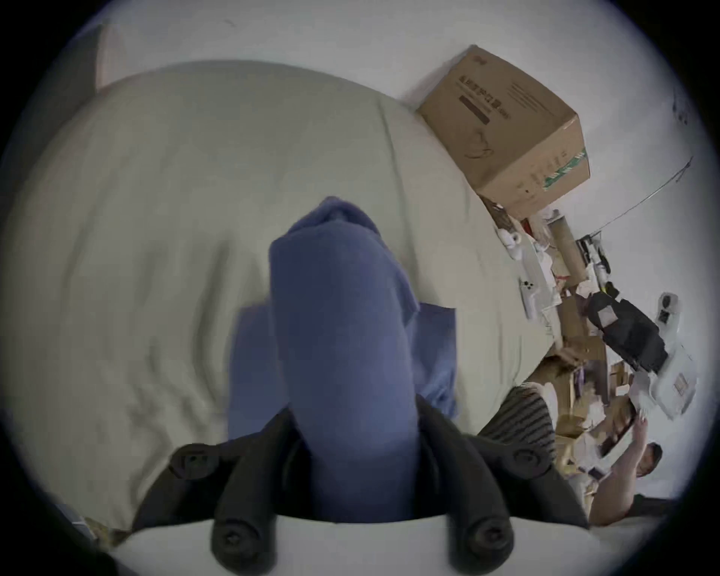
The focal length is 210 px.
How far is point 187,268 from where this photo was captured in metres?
0.167

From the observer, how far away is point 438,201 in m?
0.439

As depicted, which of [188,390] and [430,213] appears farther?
[430,213]

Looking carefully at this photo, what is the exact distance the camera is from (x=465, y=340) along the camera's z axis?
31.5cm

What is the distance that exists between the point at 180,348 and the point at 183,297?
0.159ft

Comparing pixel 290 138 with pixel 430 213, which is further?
pixel 430 213

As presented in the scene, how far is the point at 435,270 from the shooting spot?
1.104ft

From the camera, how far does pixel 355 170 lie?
336 millimetres

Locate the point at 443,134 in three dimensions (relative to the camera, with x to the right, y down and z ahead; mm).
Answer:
(351, -654, 704)

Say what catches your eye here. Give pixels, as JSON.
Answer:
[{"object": "blue short-sleeved cotton shirt", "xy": [343, 350]}]

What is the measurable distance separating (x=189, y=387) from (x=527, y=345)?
2.202 feet

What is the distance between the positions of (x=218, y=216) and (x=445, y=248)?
36.7cm

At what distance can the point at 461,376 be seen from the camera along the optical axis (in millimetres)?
284

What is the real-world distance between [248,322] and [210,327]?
3.7 centimetres

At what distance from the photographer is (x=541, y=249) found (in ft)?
2.008

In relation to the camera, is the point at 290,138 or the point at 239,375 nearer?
the point at 239,375

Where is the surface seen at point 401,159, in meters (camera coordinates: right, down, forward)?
(0.096, -0.302, 0.435)

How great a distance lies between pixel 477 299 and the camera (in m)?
0.375
